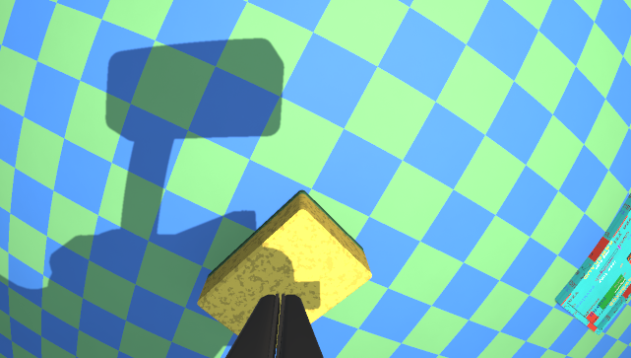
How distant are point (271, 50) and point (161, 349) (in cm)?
24.9

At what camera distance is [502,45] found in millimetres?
201

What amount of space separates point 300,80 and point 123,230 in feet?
0.521

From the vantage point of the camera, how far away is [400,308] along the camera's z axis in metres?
0.256

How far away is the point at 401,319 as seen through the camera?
0.850ft

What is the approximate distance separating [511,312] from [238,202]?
0.803 ft

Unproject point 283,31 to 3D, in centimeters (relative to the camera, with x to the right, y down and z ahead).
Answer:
(-1.8, -8.5, 19.5)

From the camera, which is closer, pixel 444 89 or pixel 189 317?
pixel 444 89

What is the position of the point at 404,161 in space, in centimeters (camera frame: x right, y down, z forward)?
(5.6, -1.1, 22.2)

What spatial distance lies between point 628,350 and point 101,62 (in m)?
0.641

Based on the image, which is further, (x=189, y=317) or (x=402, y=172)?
(x=189, y=317)

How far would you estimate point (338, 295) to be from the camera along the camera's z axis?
20.8cm

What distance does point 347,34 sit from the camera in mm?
197

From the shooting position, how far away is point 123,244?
23.0 cm

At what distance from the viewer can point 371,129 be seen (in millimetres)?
215

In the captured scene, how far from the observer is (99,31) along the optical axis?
0.612 feet
